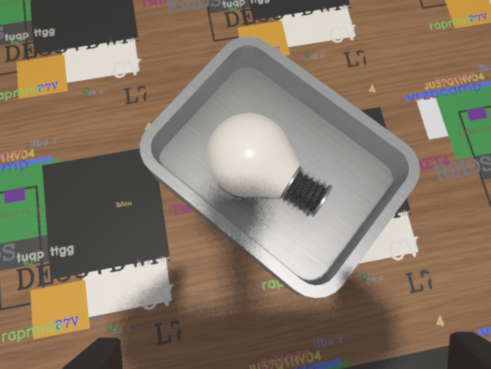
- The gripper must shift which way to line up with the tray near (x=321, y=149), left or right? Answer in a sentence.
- In this image, the tray sits on the gripper's right.
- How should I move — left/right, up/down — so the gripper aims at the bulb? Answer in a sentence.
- Depth aside, aligning with the bulb needs a move of 0.1 cm left and 3.3 cm up.
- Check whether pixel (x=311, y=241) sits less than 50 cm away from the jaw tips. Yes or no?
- Yes.
